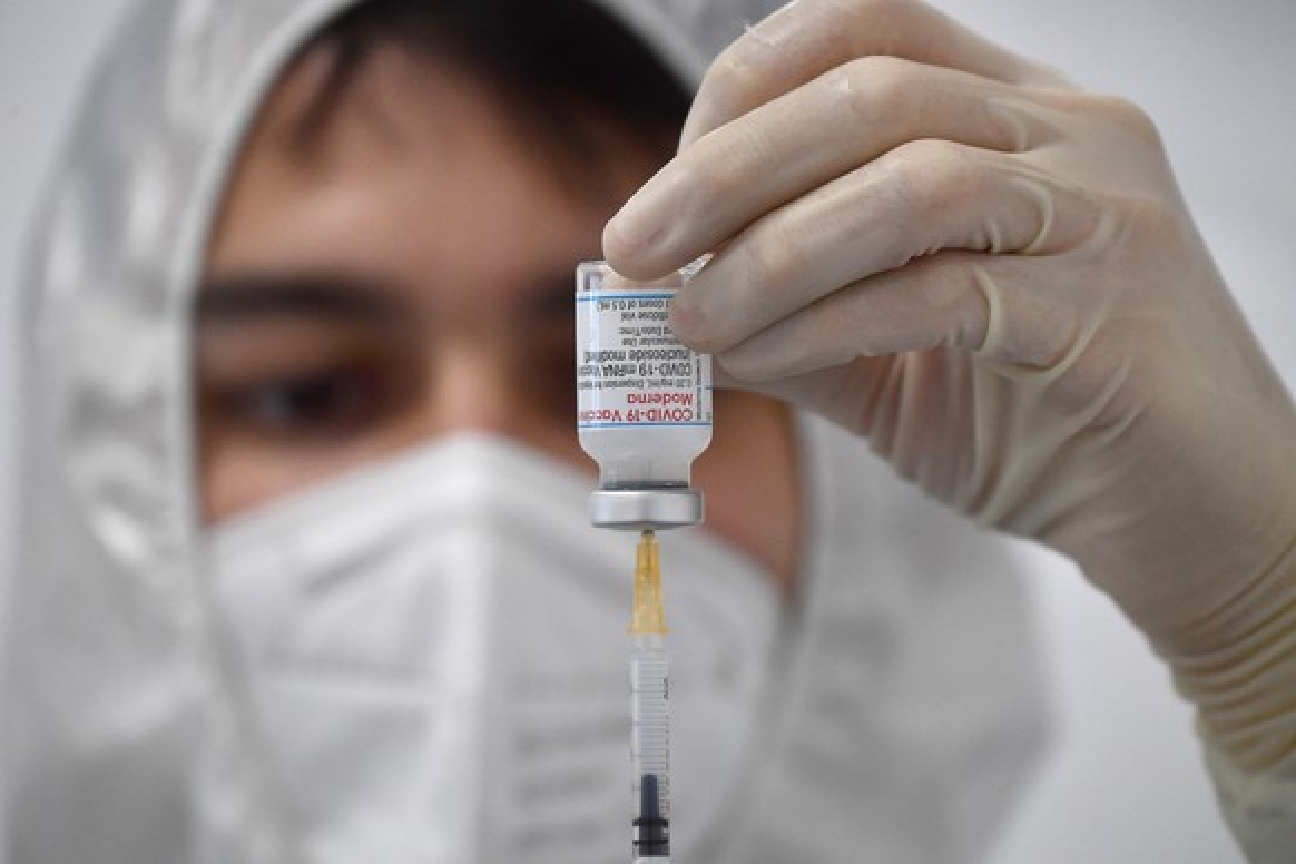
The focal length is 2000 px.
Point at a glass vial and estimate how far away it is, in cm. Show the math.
Position in the image: (637, 401)
Endpoints: (606, 263), (655, 526)
Size in pixels = √((655 − 606)² + (526 − 263)²) = 268 px
Physical size ≈ 4.8 cm
Depth = focal length × physical size / size in pixels = 2000 × 4.8 / 268 = 35.8 cm
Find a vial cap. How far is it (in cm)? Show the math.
Position in the image: (646, 508)
Endpoints: (591, 511), (702, 508)
Size in pixels = √((702 − 591)² + (511 − 508)²) = 111 px
Physical size ≈ 2.0 cm
Depth = focal length × physical size / size in pixels = 2000 × 2.0 / 111 = 36.0 cm
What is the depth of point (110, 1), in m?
0.520
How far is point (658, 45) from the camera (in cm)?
52.1
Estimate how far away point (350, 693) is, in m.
0.502
